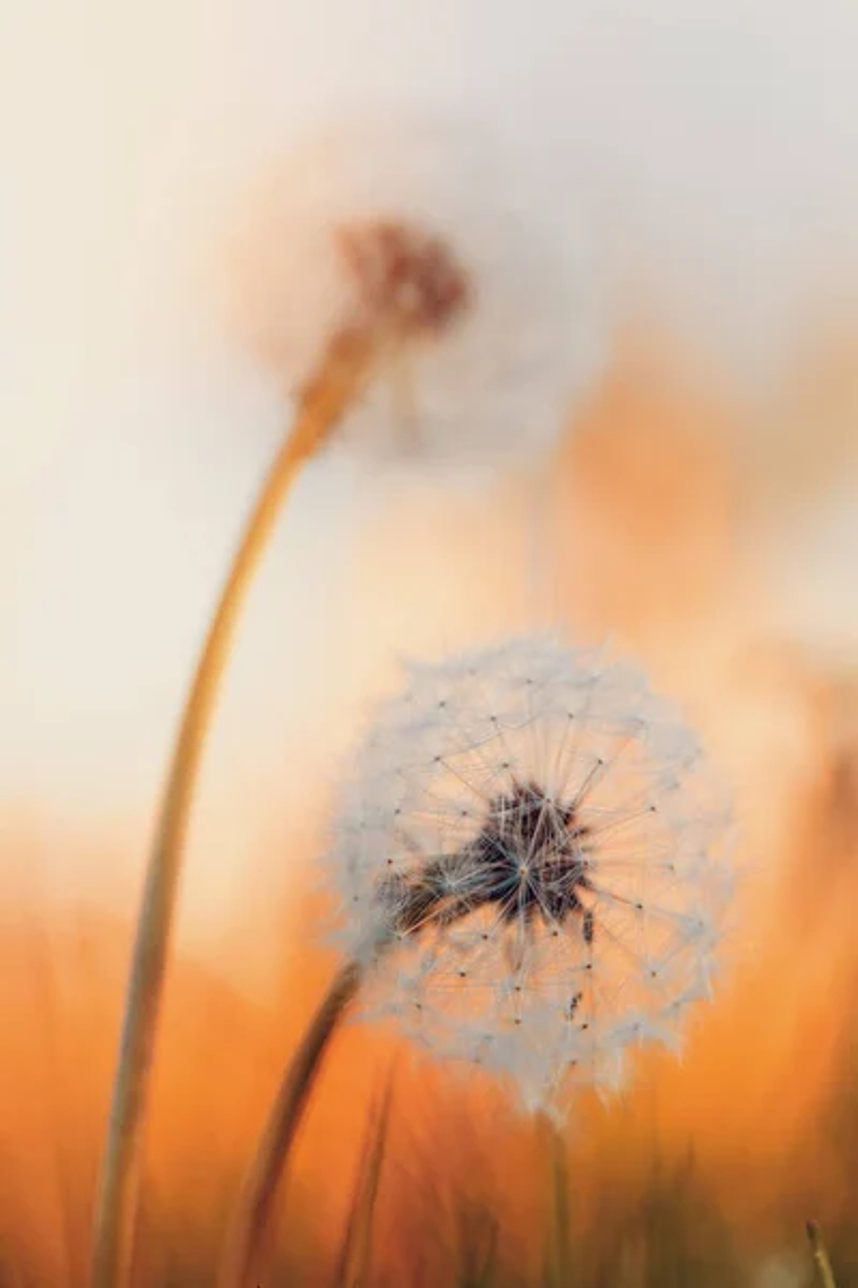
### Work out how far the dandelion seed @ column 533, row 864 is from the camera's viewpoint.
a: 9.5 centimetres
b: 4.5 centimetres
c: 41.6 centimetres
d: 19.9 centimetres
d: 19.9 centimetres

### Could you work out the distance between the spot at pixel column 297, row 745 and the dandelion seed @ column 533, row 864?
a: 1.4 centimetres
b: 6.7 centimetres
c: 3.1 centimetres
c: 3.1 centimetres

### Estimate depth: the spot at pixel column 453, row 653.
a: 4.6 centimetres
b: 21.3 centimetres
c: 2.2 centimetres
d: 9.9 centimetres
b: 21.3 centimetres

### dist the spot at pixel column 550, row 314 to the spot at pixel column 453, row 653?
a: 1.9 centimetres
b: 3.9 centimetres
b: 3.9 centimetres

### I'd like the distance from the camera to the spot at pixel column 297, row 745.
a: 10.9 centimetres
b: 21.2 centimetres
b: 21.2 centimetres

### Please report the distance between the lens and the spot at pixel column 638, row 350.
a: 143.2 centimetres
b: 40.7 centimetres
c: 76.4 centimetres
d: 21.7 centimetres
d: 21.7 centimetres

